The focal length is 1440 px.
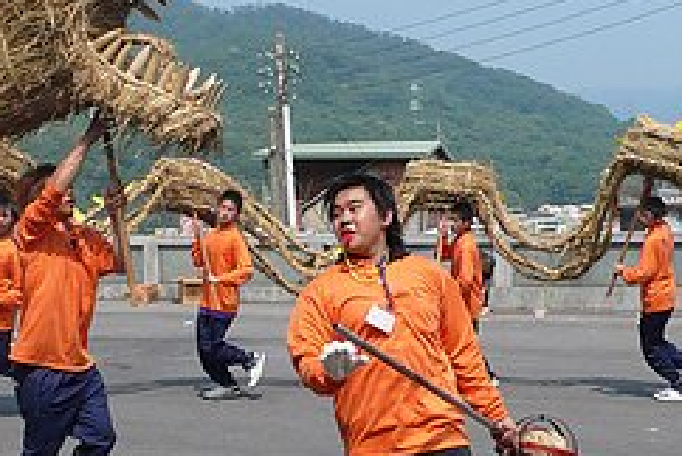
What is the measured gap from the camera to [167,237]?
90.1 ft

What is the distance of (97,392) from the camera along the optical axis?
715 centimetres

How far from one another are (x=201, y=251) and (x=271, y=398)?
1449mm

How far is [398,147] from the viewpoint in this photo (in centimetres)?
4607

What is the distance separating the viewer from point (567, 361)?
1582cm

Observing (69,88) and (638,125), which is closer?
(69,88)

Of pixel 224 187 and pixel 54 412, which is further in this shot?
pixel 224 187

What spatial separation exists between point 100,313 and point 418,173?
9.28 meters

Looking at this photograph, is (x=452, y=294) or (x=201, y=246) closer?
(x=452, y=294)

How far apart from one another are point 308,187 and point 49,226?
3894 cm

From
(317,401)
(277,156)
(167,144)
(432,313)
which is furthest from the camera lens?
(277,156)

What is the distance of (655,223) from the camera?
1283 cm

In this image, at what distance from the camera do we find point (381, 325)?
5126 mm

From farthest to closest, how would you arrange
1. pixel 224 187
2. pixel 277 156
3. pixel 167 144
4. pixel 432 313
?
pixel 277 156 → pixel 224 187 → pixel 167 144 → pixel 432 313

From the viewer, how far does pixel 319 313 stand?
5.26 m

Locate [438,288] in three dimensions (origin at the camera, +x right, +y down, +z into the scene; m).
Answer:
(0.36, 0.22, 5.32)

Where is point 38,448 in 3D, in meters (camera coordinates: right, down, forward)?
(-1.45, 1.06, 6.91)

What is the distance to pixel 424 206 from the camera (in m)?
15.4

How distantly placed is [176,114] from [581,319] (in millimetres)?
16353

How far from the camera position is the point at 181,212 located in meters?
15.7

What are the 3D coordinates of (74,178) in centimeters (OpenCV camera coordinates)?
(-122, -23, 661)

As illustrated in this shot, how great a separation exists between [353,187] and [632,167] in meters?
8.61

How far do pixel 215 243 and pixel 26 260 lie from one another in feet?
18.8
